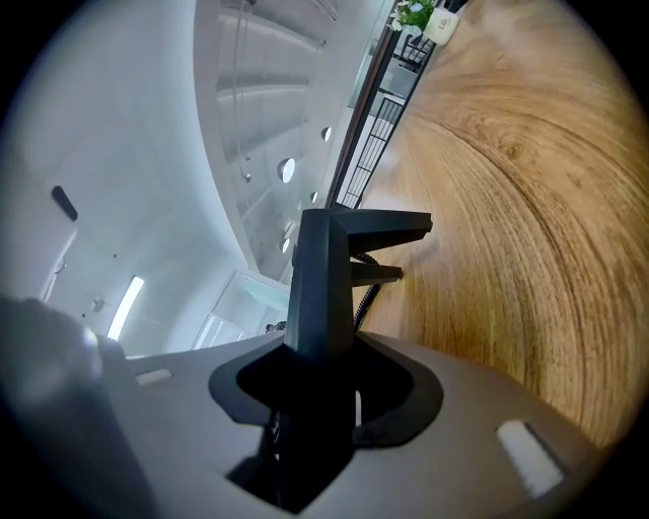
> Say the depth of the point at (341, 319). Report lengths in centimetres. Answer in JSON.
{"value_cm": 9.6}
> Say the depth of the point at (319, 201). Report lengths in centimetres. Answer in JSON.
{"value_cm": 612.9}
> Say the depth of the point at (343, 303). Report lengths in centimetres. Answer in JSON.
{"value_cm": 10.0}
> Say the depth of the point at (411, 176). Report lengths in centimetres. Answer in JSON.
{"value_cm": 26.1}
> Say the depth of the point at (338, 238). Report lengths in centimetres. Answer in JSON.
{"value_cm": 11.5}
